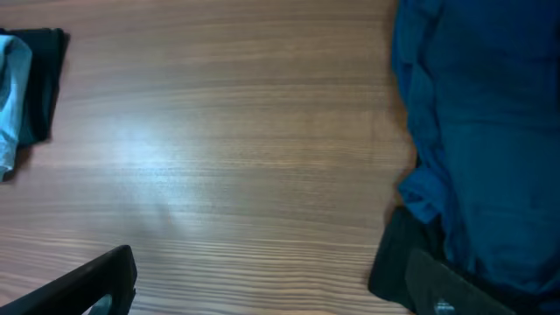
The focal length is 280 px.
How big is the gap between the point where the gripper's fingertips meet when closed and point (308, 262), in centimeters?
37.8

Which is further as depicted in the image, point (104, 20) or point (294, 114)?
point (104, 20)

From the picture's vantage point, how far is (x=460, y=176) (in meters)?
0.381

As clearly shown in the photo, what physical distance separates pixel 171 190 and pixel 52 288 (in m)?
0.462

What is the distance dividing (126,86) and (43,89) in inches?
6.93

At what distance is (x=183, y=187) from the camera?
50.1cm

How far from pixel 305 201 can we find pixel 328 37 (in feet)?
0.982

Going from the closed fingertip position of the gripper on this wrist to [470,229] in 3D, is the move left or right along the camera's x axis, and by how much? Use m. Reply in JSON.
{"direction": "right", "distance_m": 0.250}

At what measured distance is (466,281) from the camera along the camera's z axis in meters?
0.069

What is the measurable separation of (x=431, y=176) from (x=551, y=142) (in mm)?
151

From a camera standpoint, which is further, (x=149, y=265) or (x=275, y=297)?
(x=149, y=265)

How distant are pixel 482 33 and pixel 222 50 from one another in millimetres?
437

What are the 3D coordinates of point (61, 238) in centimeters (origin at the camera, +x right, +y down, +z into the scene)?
(-39.7, 15.1, 51.7)

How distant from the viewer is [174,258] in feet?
1.569

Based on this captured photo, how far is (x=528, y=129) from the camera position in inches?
15.10

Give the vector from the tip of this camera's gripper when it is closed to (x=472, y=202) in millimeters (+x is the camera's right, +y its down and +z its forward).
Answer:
(257, 26, 274)

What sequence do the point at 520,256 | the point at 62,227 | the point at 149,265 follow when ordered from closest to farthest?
the point at 520,256, the point at 149,265, the point at 62,227

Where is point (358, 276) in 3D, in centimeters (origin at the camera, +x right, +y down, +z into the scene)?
(12.3, 18.3, 43.0)

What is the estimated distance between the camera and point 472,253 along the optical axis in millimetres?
369

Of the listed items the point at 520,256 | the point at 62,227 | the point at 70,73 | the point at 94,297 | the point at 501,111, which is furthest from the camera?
the point at 70,73

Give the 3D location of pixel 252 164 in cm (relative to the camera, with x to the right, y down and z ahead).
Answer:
(-4.3, 1.3, 49.0)

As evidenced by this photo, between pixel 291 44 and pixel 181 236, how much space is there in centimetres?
39.6

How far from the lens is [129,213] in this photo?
1.660 ft

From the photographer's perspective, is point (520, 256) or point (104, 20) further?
point (104, 20)

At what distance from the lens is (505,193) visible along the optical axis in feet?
1.194

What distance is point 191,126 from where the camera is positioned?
0.521 metres

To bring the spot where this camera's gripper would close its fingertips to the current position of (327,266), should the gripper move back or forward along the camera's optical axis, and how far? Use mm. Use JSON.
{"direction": "forward", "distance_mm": 345}
